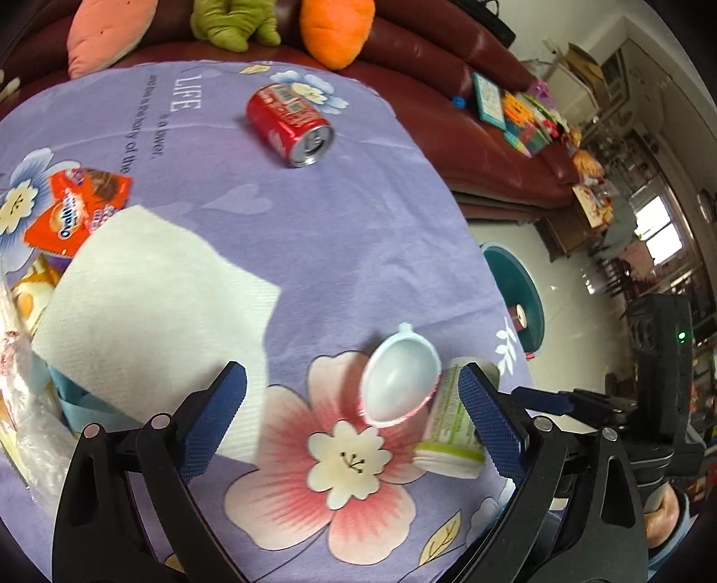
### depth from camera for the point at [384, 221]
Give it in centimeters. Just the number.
27

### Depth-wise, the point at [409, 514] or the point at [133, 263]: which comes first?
point at [133, 263]

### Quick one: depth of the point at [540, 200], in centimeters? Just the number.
111

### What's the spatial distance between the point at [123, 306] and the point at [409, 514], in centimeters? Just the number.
23

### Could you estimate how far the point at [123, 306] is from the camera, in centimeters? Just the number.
10

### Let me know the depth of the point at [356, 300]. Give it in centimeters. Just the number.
22

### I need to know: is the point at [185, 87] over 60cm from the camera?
no

